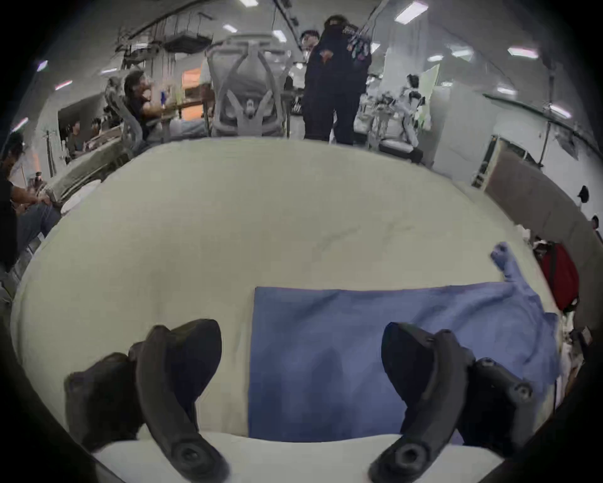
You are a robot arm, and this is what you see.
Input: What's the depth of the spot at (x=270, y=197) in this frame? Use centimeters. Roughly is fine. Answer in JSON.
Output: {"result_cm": 31}
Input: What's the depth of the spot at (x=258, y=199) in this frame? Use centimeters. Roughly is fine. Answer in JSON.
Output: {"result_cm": 31}
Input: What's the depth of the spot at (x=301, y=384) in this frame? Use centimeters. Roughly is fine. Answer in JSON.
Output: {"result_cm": 11}
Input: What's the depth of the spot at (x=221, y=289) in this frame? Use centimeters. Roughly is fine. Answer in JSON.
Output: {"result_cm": 17}
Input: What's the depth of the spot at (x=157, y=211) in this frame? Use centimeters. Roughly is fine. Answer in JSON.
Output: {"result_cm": 26}
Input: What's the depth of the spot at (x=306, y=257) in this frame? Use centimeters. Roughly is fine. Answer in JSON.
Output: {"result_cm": 21}
